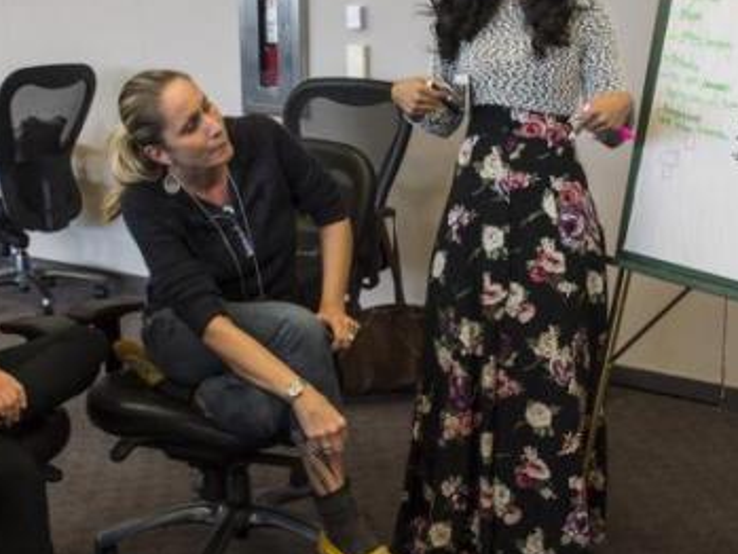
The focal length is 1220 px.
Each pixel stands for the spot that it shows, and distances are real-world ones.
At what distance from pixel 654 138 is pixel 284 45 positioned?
7.71ft

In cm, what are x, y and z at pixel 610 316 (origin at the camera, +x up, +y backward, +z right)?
(-8, -260, 52)

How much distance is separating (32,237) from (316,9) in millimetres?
1970

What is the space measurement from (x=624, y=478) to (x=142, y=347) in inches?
54.0

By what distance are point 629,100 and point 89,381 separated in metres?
1.24

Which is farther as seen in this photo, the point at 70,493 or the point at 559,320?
the point at 70,493

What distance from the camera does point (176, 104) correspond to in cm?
248

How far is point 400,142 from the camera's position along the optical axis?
374cm

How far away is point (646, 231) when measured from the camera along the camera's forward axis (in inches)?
101

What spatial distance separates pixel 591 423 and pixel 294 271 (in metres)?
0.73

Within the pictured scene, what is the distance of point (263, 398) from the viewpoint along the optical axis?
247 cm

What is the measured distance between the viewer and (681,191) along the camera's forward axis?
247 cm

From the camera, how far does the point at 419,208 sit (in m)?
4.43

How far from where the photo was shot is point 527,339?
2473 millimetres

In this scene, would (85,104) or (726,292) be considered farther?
(85,104)

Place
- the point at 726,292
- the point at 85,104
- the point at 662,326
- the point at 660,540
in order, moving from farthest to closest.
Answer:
1. the point at 85,104
2. the point at 662,326
3. the point at 660,540
4. the point at 726,292

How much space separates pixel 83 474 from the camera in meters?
3.46

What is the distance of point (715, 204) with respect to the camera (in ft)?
7.88

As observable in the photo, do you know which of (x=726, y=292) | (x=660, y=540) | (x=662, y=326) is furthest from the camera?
(x=662, y=326)

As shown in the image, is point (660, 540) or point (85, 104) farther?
point (85, 104)

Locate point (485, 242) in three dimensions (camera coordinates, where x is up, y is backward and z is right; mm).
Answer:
(71, -2475, 239)

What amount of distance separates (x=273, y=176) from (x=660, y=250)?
845 mm

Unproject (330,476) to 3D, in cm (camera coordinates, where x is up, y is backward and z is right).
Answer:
(-41, -252, -7)
